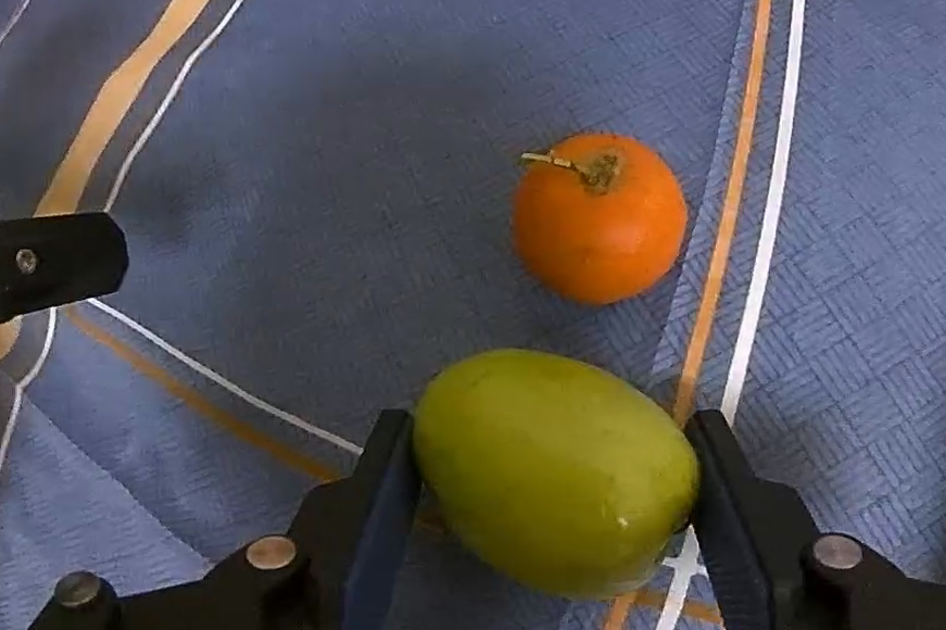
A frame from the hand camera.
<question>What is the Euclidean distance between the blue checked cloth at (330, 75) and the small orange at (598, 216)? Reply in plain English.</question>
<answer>It's about 11.4 centimeters.</answer>
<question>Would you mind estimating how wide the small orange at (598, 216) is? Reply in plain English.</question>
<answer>The small orange at (598, 216): about 3.6 centimeters.</answer>
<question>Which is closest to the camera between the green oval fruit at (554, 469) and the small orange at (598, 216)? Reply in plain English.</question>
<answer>That's the green oval fruit.</answer>
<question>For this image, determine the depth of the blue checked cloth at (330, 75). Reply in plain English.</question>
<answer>That's 19.5 centimeters.</answer>
